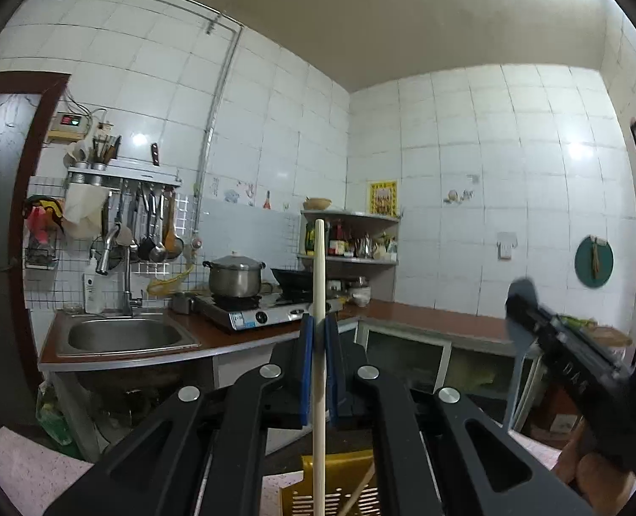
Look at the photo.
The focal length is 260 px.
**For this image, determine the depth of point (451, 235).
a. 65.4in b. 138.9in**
a

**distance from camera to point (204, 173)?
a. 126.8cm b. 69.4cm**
a

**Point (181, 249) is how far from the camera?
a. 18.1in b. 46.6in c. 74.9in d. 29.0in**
b

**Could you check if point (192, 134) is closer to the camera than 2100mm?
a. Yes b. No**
a

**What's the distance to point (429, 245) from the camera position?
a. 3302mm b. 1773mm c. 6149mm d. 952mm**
b

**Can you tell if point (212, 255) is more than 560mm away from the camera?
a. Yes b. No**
a

